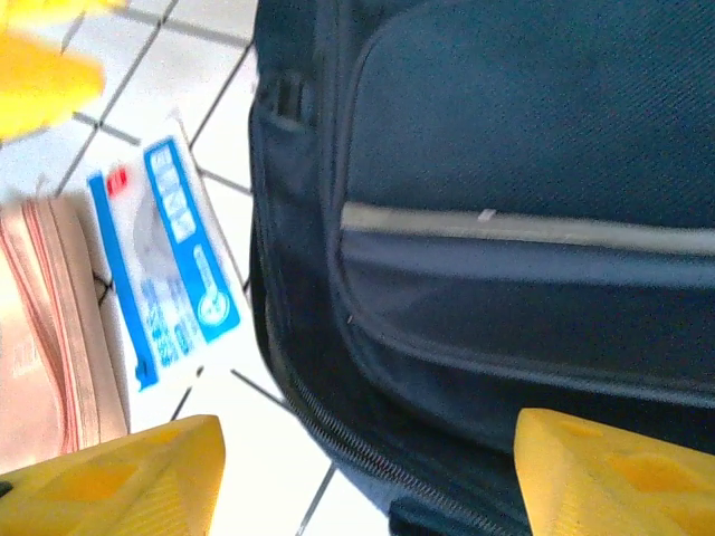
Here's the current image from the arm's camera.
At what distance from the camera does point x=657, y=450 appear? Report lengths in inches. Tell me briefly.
Somewhere near 2.8 inches.

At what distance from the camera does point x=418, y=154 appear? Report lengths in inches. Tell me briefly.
The camera is 7.2 inches from point x=418, y=154.

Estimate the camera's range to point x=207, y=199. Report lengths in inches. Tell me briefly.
Roughly 11.7 inches from the viewpoint.

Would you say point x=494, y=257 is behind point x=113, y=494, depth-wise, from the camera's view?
yes

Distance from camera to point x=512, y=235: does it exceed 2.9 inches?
yes

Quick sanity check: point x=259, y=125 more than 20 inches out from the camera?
no

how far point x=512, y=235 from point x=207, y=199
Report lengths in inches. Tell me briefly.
I'd say 8.4 inches.

